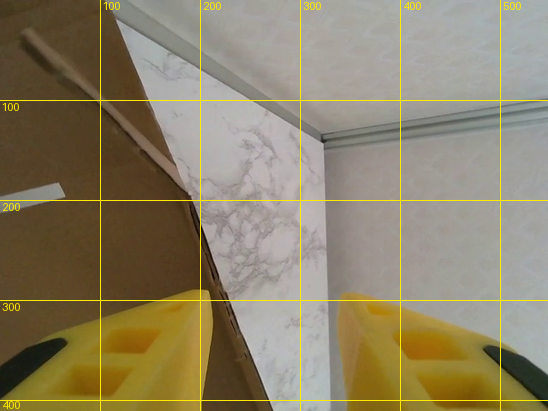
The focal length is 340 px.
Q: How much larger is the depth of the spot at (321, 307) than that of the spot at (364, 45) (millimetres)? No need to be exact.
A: The spot at (321, 307) is 285 mm farther back.
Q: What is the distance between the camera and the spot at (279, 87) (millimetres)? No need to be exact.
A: It's 520 mm away.
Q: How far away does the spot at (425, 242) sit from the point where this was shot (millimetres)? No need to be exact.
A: Estimated at 682 mm.
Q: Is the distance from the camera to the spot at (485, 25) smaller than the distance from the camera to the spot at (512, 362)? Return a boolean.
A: false
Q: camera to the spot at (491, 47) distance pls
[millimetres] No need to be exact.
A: 394 mm from the camera.
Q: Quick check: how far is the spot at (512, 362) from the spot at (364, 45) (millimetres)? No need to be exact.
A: It comes to 405 mm.
